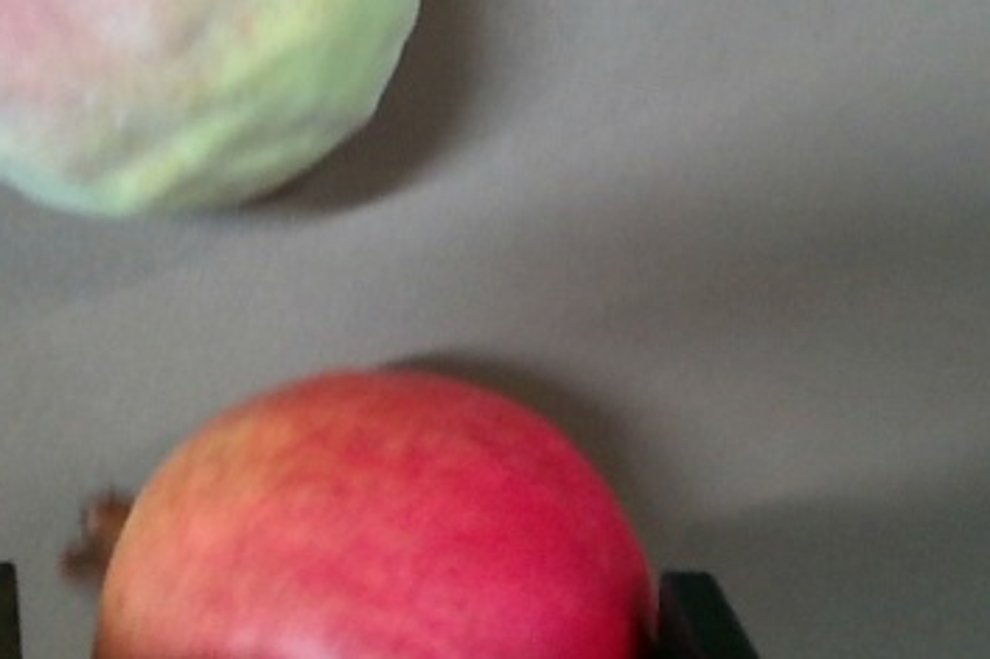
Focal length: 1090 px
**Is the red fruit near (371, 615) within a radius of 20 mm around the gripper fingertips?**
No.

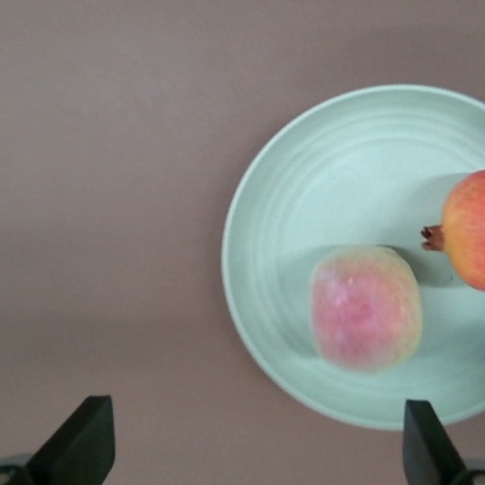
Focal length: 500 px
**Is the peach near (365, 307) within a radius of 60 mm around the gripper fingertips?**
No.

